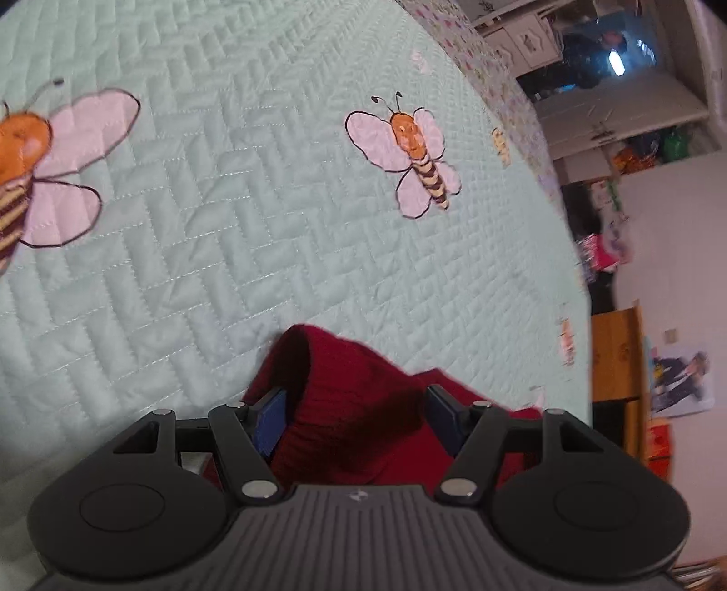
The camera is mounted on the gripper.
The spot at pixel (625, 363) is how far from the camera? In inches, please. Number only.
43.5
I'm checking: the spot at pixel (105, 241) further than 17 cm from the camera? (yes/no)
No
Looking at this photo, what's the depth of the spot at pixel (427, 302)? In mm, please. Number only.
269
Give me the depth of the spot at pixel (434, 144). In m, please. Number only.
0.343
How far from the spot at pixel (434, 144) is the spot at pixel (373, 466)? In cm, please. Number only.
33.6
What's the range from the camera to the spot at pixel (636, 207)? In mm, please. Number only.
1622
